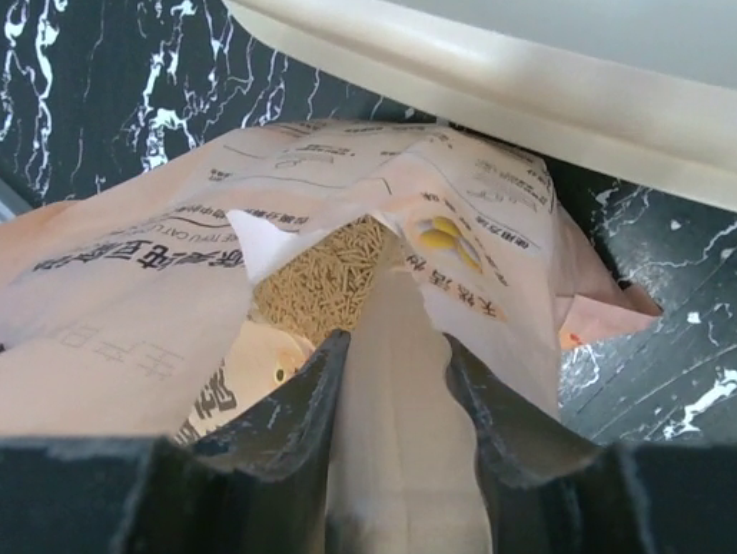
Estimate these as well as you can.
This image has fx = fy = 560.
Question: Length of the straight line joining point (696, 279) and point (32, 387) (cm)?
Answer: 27.8

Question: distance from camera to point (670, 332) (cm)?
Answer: 28.2

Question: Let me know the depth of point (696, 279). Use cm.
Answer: 26.9

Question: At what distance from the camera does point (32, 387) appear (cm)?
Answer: 12.2

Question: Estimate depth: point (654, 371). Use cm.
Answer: 29.1

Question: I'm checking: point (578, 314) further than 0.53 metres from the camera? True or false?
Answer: False

